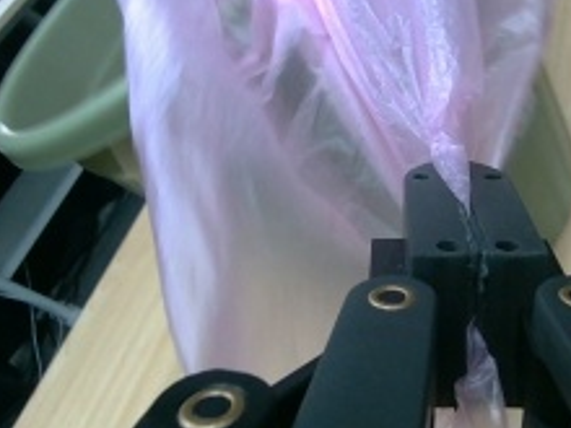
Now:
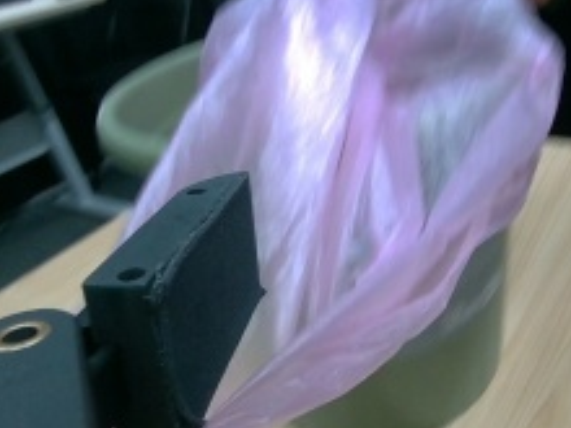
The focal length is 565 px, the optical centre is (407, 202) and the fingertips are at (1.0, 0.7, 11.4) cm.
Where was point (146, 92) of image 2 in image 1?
[45, 57]
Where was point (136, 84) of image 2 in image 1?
[25, 58]
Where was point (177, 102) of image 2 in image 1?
[103, 34]
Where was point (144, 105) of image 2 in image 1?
[49, 77]
